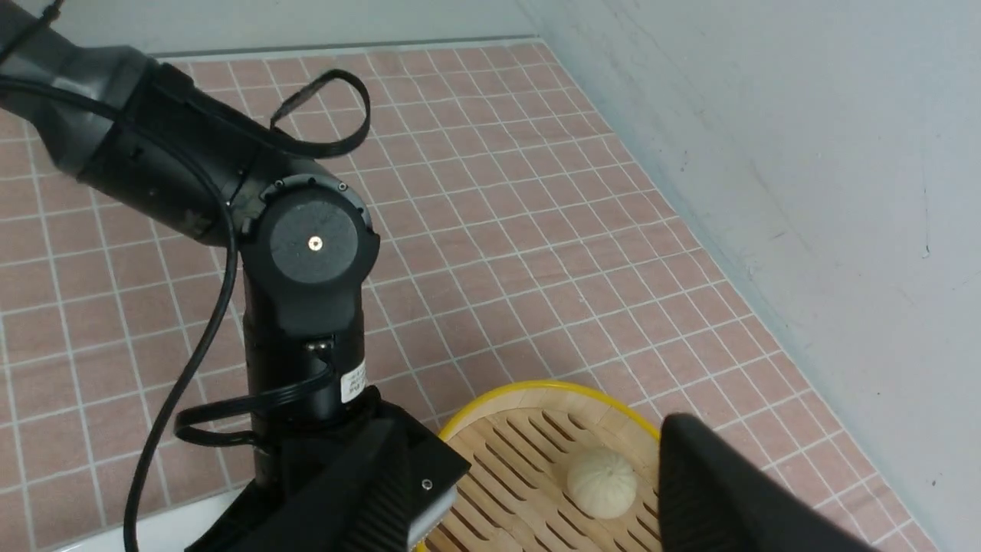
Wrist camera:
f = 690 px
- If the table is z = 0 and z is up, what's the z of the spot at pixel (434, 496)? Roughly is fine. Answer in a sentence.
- It's 191 mm up.
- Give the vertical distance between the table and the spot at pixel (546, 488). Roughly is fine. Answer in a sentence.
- Its height is 26 mm.
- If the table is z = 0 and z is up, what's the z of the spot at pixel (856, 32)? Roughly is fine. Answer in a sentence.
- It's 284 mm up.
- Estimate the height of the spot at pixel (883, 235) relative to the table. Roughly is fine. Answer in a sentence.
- It's 171 mm up.
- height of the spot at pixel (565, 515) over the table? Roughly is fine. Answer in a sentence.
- Its height is 26 mm.
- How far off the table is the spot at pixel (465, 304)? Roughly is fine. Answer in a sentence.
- It's 0 mm up.
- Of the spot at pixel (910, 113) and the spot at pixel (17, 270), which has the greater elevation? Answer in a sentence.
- It's the spot at pixel (910, 113).
